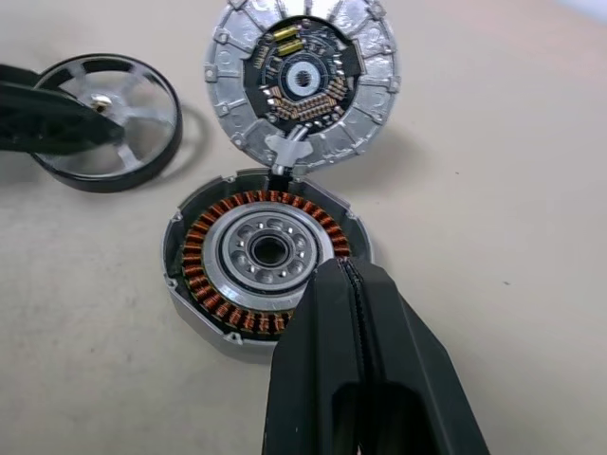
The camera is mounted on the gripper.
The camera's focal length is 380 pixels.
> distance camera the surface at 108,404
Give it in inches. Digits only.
5.6
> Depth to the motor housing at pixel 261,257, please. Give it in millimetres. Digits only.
167
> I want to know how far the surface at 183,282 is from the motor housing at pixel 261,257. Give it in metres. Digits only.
0.035
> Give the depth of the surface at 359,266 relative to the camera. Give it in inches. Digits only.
3.3
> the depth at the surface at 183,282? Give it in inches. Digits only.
6.1
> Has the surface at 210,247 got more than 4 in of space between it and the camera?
yes
